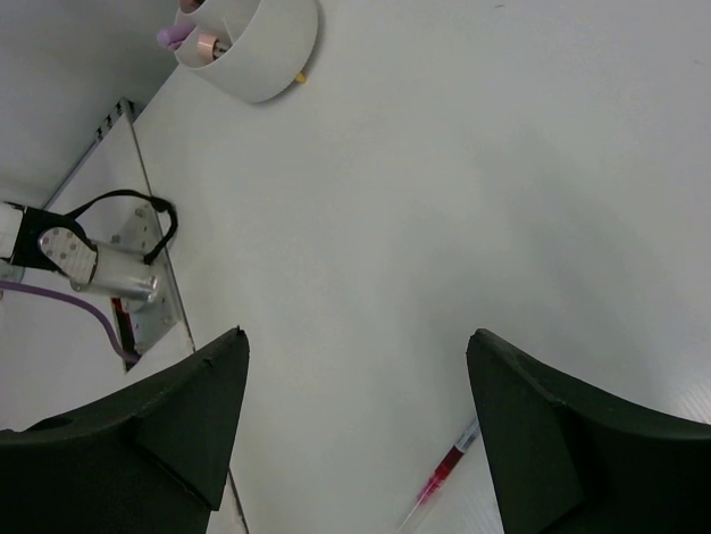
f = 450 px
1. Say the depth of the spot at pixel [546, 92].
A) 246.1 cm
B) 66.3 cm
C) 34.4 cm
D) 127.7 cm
C) 34.4 cm
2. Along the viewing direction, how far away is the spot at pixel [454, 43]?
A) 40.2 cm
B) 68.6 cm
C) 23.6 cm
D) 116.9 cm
A) 40.2 cm
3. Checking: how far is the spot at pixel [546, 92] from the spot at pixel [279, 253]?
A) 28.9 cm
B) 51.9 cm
A) 28.9 cm
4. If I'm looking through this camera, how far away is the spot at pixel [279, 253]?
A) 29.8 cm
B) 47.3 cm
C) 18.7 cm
B) 47.3 cm
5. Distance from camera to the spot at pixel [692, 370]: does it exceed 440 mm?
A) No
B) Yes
A) No
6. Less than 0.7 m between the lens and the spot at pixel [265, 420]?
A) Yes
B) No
A) Yes
